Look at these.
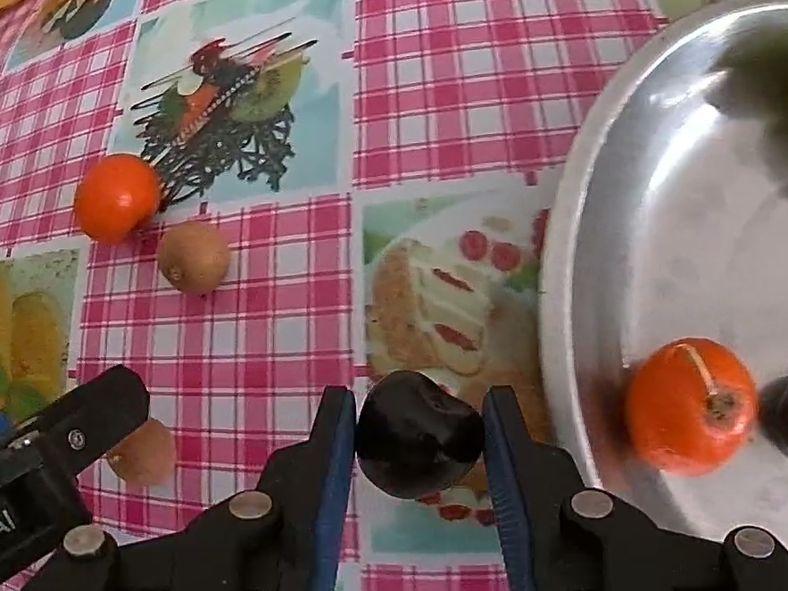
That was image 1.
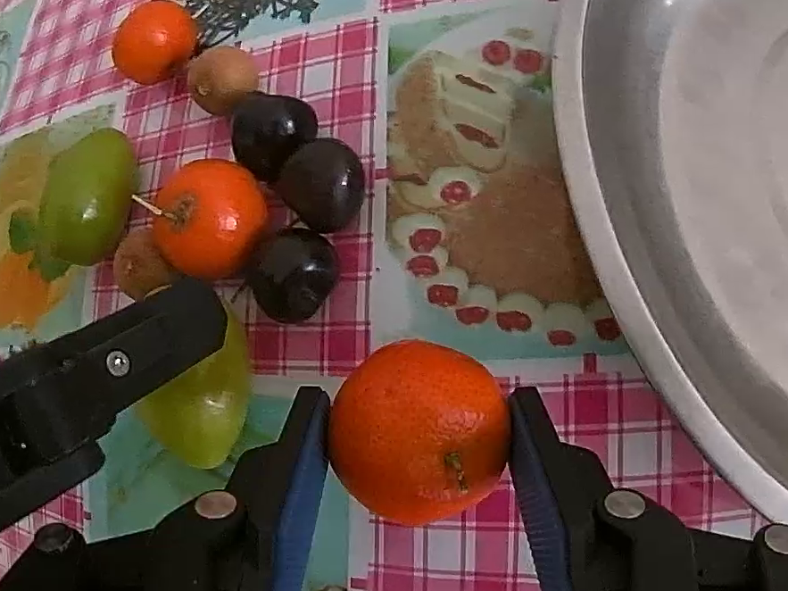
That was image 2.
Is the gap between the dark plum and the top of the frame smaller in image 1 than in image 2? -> no
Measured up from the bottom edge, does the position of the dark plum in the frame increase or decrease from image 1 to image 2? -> increase
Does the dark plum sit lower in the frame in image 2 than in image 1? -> no
